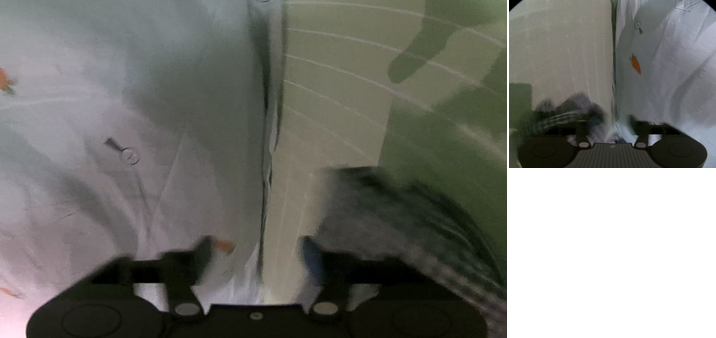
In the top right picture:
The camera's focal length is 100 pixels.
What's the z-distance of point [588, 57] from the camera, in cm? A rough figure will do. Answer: Roughly 28 centimeters from the viewpoint.
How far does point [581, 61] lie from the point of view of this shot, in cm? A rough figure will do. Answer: It's roughly 26 centimeters from the lens.
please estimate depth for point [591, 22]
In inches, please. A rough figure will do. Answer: Roughly 9 inches.
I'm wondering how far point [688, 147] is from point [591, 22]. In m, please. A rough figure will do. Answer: Straight line: 0.34 meters.
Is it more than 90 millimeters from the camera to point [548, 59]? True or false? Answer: True.
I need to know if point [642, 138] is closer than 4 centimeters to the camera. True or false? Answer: False.
